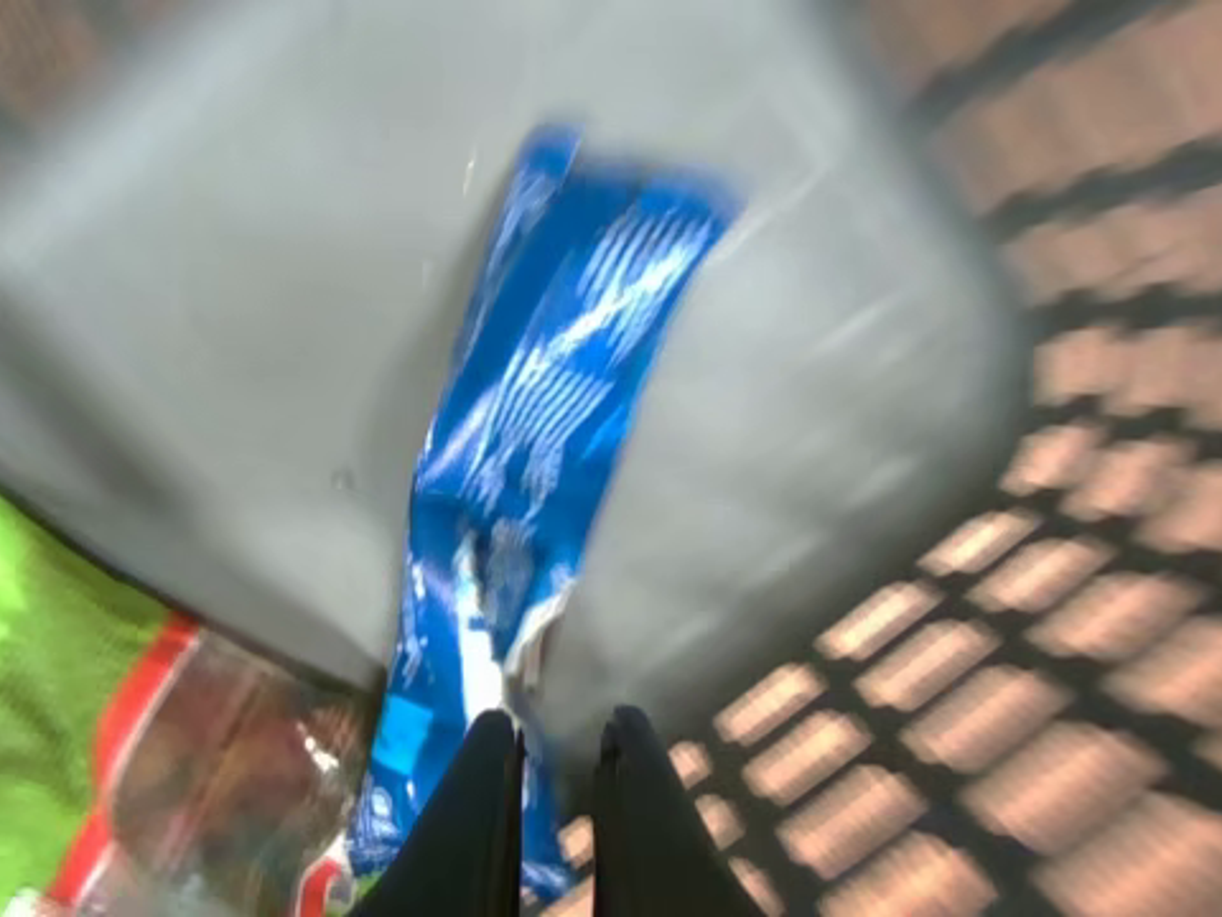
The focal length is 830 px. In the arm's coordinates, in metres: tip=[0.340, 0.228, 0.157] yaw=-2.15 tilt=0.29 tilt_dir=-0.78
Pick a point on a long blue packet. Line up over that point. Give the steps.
Long blue packet: pixel (609, 227)
Where the gripper would land: (517, 514)
Offset right in the picture ≈ 0.022 m
Offset up in the picture ≈ 0.071 m
Picture right, in the arm's axes = (cos(yaw), sin(yaw)) = (cos(-2.15), sin(-2.15)) = (-0.547, -0.837)
Picture up, in the arm's axes = (-sin(yaw), cos(yaw)) = (0.837, -0.547)
Move = offset right × picture right + offset up × picture up = 0.022 × (-0.547, -0.837) + 0.071 × (0.837, -0.547) = (0.047, -0.057) m
New position = tip + move = (0.340, 0.228) + (0.047, -0.057) = (0.387, 0.171) m
Distance to move = √(0.047² + (-0.057)²) = 0.074 m
Lined up before moving (within 0.02 m)? 0.074 ≥ 0.02, so no
